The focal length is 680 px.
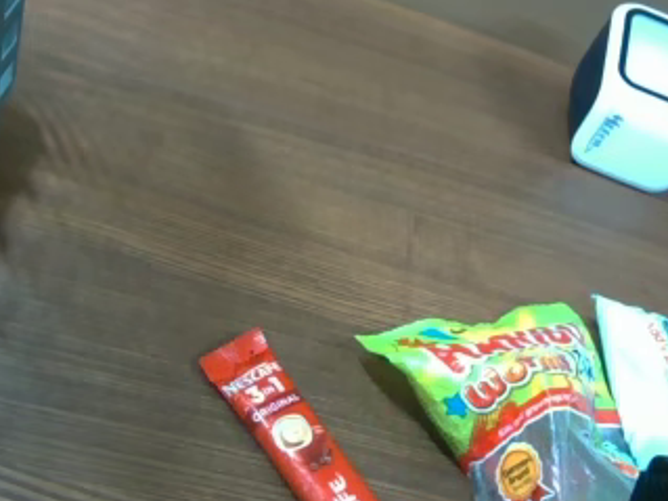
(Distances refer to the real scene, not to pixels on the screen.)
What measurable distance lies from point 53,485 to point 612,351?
0.291 meters

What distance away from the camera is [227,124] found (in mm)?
438

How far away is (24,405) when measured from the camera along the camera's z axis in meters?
0.275

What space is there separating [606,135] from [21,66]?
40.9 centimetres

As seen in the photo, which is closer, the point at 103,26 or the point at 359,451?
the point at 359,451

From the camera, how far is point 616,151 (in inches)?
20.53

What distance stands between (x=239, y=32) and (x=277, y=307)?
0.258 meters

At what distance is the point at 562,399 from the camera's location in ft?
0.991

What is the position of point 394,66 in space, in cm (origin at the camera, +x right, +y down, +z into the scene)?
(4.8, -14.8, 55.2)

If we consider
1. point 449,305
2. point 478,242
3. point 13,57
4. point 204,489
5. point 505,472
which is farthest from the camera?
point 478,242

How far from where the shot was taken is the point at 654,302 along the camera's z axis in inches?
17.91

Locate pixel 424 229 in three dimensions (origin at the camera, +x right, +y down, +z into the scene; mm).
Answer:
(55, -13, 430)

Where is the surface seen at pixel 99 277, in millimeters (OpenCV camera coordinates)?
(-116, 13, 329)

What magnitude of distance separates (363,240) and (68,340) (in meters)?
0.179

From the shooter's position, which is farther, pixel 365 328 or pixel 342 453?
pixel 365 328

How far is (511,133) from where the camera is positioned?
540 mm

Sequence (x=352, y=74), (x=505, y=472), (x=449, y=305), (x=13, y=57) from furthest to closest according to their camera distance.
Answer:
(x=352, y=74) → (x=449, y=305) → (x=13, y=57) → (x=505, y=472)

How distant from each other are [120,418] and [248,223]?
140 millimetres

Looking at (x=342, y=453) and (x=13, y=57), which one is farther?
(x=13, y=57)

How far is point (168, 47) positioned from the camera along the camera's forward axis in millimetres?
476

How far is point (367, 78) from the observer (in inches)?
20.78

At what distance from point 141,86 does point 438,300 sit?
0.234 meters

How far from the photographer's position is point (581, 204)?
1.648ft
